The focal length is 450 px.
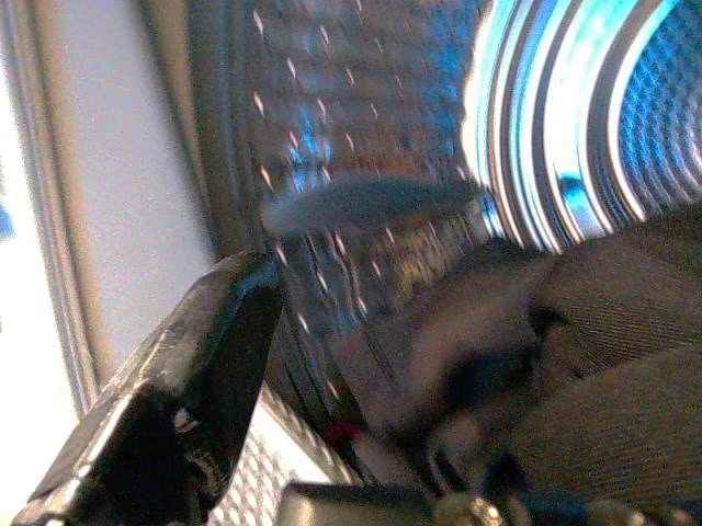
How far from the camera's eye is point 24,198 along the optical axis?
195 millimetres

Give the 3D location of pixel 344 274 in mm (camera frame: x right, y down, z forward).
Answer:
(-6, 14, 369)

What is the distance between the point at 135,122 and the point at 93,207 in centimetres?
5.2

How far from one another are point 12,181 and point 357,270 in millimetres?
242

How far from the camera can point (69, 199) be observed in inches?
8.03

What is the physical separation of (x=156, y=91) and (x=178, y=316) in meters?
0.22

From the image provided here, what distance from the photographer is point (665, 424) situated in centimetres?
6.4

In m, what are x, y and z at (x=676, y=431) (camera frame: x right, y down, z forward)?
(0.046, 0.025, 0.063)

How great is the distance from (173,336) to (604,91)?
548 mm

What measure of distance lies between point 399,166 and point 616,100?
0.25 meters

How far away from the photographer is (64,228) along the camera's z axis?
0.662 ft

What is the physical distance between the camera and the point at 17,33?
19.5 cm

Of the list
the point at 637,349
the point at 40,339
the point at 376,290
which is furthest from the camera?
the point at 376,290

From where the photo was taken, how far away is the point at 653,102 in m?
0.47

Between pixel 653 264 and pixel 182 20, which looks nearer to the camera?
pixel 653 264

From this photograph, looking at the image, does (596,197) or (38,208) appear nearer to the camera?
(38,208)

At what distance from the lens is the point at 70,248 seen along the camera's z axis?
0.20 metres

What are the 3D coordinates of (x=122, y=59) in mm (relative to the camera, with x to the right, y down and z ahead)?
(-118, -102, 227)

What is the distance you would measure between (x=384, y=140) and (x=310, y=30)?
0.436 ft

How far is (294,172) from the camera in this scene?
0.35 meters

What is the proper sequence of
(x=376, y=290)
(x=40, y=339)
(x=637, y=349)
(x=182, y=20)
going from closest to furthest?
(x=637, y=349) < (x=40, y=339) < (x=182, y=20) < (x=376, y=290)

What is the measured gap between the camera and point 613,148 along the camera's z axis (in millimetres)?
487
